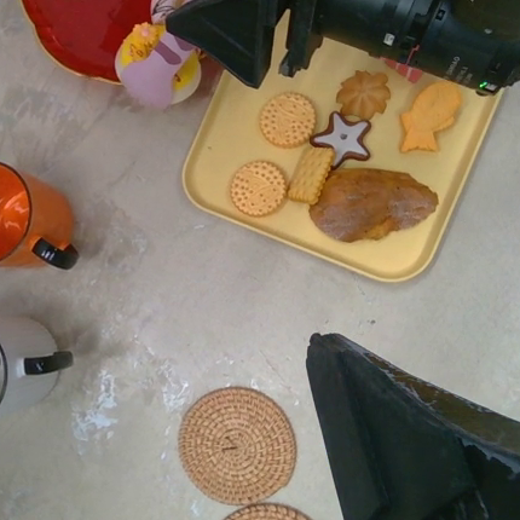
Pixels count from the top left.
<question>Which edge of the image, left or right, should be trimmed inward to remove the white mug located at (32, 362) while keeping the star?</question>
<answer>Left</answer>
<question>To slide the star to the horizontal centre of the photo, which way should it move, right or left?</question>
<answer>Left</answer>
